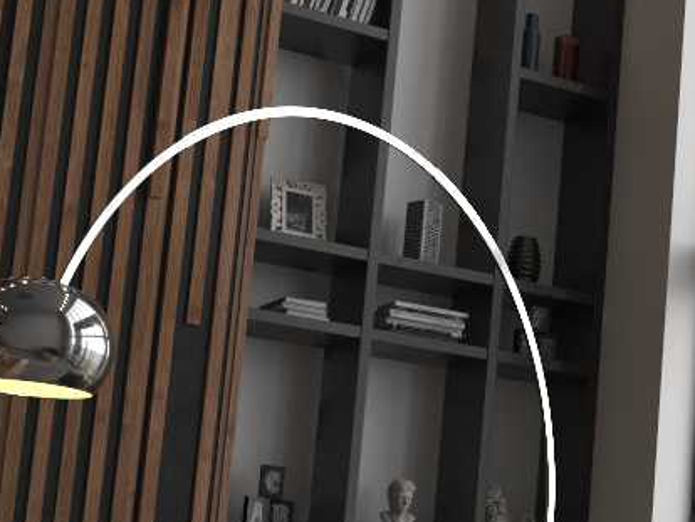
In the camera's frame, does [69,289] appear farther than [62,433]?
No

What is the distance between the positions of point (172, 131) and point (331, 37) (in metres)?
0.87

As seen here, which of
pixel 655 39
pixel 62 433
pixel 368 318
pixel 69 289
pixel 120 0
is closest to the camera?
pixel 69 289

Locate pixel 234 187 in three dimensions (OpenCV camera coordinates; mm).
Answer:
(-365, -235, 4926)

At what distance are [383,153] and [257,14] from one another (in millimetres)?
670

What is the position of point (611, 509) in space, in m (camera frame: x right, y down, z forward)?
(0.97, 0.91, 5.30)

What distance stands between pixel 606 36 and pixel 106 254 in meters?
2.30

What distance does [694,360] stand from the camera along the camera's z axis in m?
5.23

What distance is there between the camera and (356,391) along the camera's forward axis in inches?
203

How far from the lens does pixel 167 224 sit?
4832 millimetres

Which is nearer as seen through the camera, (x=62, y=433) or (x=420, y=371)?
(x=62, y=433)

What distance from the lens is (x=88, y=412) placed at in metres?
4.63

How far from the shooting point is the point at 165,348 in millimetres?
4730

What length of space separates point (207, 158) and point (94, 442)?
3.27 feet

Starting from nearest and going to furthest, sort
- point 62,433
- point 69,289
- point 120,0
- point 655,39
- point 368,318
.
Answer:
point 69,289 → point 62,433 → point 120,0 → point 368,318 → point 655,39

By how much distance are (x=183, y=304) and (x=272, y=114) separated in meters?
1.40

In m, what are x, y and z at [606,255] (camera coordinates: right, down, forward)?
(1.00, -0.02, 5.66)

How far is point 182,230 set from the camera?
15.8ft

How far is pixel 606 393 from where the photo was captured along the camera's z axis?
5.48 m

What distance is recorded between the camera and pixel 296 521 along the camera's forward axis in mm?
5335

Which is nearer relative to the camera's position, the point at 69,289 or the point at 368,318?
the point at 69,289

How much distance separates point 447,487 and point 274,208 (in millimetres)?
1219

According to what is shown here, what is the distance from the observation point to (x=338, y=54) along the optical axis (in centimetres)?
563
